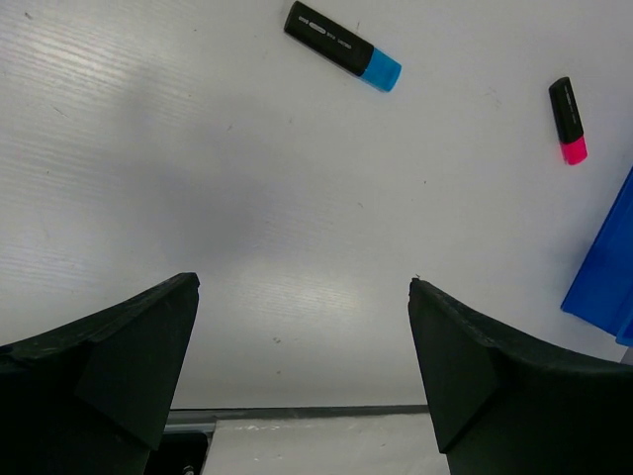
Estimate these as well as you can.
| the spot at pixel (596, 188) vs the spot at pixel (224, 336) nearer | The spot at pixel (224, 336) |
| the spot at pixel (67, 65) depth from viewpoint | 255mm |
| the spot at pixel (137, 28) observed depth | 263mm |
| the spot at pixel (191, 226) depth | 322mm |
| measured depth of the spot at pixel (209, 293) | 348mm |
